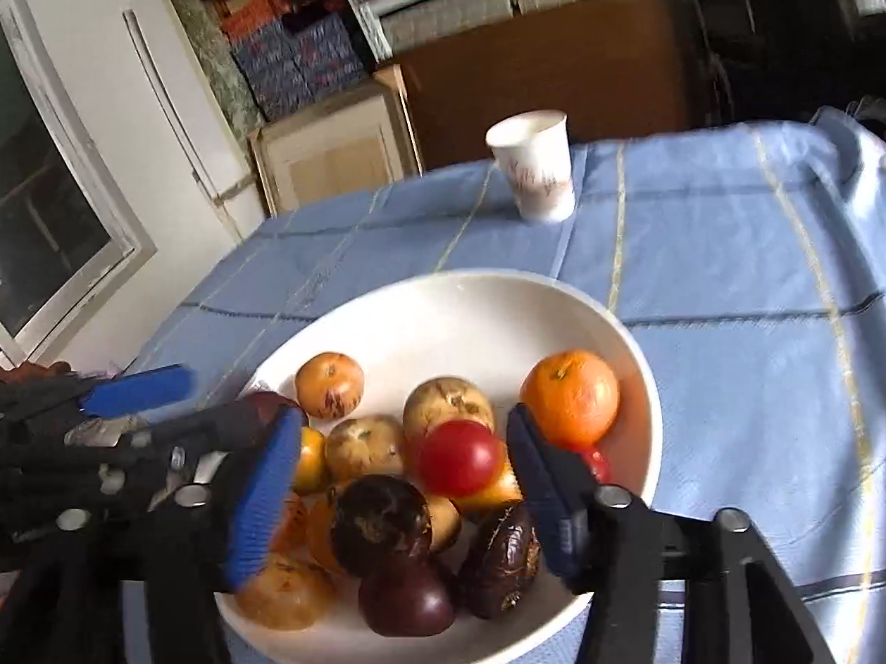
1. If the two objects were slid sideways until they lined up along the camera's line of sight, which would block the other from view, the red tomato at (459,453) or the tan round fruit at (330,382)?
The red tomato.
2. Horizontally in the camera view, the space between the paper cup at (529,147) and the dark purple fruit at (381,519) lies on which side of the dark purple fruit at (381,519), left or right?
Right.
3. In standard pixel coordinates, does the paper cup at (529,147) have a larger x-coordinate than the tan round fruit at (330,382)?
Yes.
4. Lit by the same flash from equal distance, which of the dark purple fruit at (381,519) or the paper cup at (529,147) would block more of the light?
The paper cup.
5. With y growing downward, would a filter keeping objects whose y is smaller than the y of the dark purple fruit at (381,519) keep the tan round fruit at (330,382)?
Yes.
